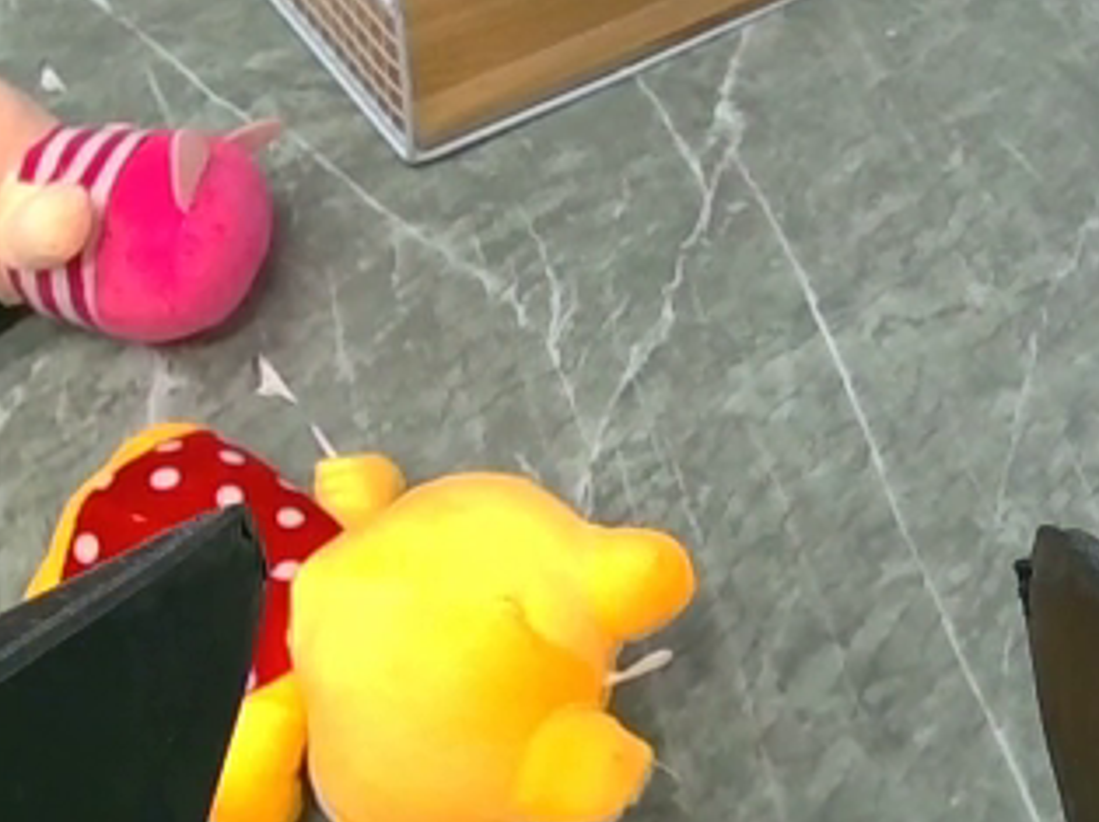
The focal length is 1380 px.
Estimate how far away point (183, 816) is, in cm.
12.9
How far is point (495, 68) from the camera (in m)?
0.60
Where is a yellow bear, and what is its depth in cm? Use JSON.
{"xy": [463, 624], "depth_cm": 37.0}
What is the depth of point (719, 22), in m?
0.64
